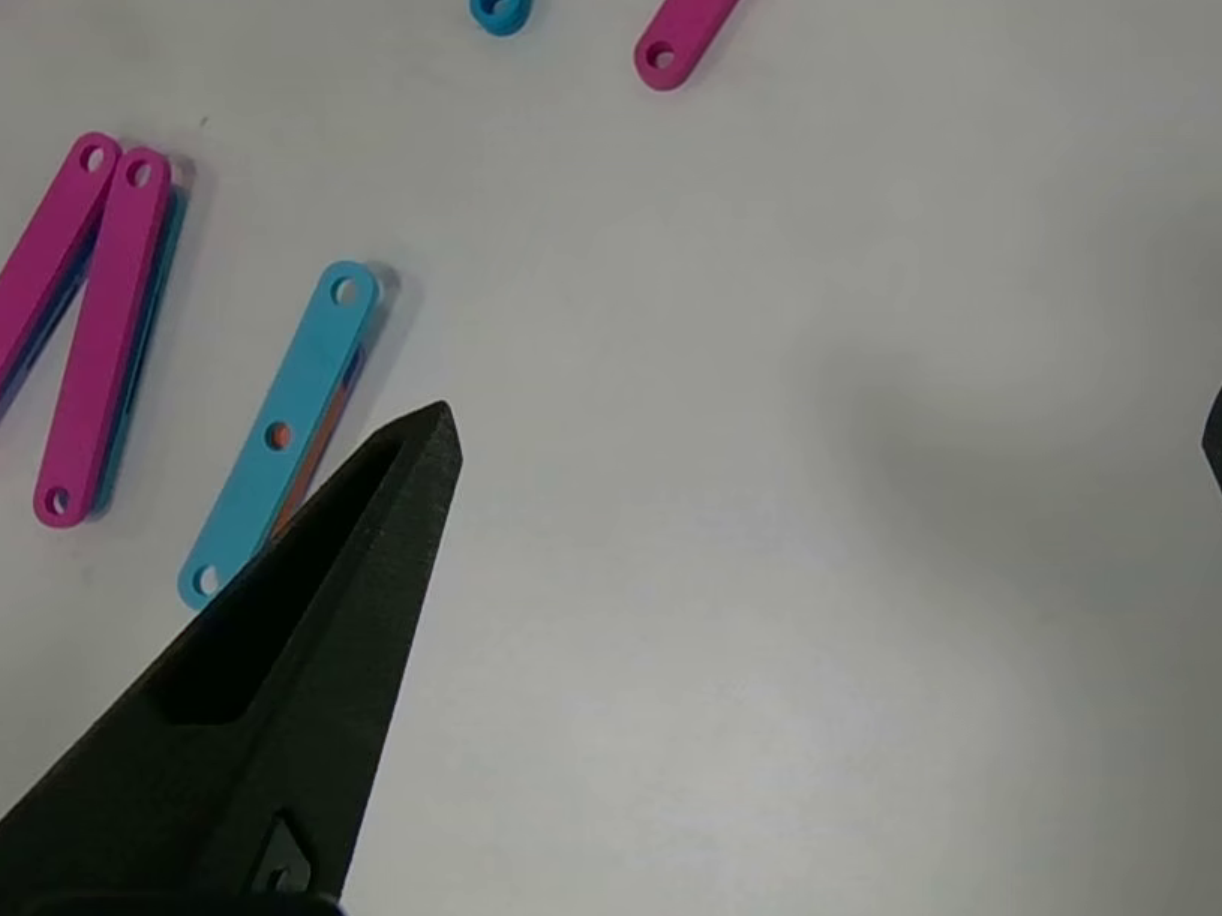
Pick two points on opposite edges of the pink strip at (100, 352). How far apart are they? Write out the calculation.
Physical size ≈ 12.9 cm
Edges: (59, 526), (148, 150)
Size in the image = √((148 - 59)² + (526 - 150)²) = 386 px
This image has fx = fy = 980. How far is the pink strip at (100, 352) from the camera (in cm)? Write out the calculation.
Depth = focal length × physical size / size in the image = 980 × 12.9 / 386 = 32.8 cm
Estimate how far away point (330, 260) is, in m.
0.320
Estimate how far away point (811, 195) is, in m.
0.293
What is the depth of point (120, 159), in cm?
32.5
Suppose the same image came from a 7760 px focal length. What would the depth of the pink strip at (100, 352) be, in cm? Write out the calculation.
Depth = focal length × physical size / size in the image = 7760 × 12.9 / 386 = 259.3 cm
